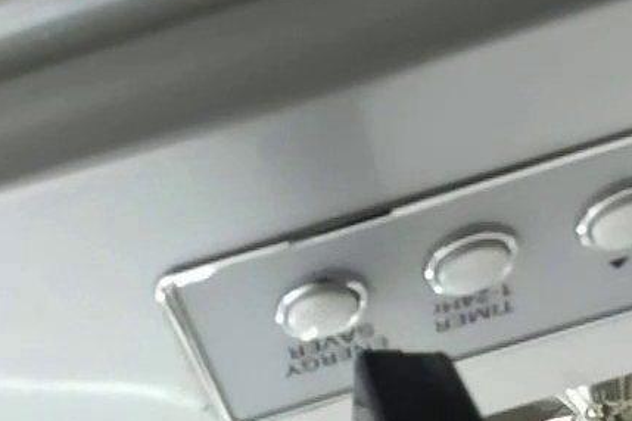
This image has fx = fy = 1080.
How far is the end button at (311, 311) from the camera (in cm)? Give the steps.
Real span ~ 1.4 cm
Edge pixels: (279, 320), (363, 298)
Apparent span = sqrt((363 - 279)**2 + (320 - 298)**2) = 87 px
Depth = focal length * real span / apparent span = 1080 * 1.4 / 87 = 17.4 cm
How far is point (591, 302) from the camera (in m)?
0.19
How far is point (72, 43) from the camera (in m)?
0.15
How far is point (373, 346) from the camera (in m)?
0.19
